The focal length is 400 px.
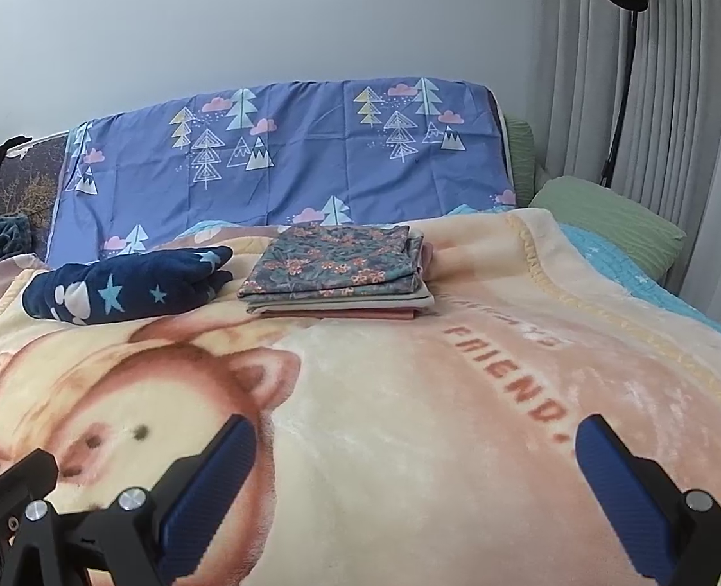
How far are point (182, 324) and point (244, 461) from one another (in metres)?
0.419

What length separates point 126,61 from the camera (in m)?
1.070

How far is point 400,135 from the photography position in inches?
46.10

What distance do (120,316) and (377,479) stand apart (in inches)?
18.34

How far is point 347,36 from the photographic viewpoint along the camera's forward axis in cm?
120.7

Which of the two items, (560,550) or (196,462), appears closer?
(196,462)

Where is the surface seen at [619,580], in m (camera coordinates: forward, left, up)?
(0.163, -0.162, -0.190)

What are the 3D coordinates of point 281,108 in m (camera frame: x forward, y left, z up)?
(1.120, 0.261, 0.572)

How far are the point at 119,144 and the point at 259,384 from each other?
1140mm

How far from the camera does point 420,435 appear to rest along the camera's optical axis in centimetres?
30.0

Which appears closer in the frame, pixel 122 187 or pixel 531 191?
pixel 122 187

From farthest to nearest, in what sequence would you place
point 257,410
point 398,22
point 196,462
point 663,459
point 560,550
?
point 398,22 → point 257,410 → point 663,459 → point 560,550 → point 196,462

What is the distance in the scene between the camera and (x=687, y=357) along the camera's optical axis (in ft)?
1.111

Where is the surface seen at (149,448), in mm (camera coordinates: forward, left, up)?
(300, 195, -136)

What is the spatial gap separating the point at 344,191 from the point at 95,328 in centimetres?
82.3

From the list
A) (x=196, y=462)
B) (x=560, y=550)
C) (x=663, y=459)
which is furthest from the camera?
(x=663, y=459)

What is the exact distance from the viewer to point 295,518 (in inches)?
9.47

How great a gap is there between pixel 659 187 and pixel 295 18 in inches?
51.77

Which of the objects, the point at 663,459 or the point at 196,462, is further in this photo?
the point at 663,459

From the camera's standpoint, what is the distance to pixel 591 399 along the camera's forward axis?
29.7 centimetres

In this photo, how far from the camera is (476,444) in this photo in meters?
0.284

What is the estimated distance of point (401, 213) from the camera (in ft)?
3.693

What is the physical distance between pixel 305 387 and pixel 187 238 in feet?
2.101
